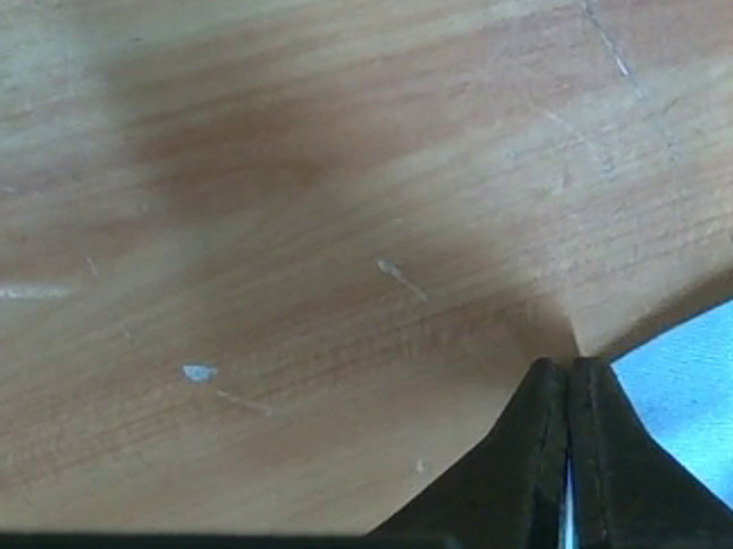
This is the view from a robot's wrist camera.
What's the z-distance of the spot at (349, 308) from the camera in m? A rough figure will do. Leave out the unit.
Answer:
0.14
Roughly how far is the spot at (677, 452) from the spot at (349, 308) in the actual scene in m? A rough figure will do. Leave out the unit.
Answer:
0.06
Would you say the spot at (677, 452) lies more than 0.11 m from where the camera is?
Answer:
Yes
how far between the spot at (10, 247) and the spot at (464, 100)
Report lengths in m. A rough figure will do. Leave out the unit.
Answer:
0.06
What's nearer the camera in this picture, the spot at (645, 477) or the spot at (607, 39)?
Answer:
spot at (645, 477)
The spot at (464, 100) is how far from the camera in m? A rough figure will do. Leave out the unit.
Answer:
0.13
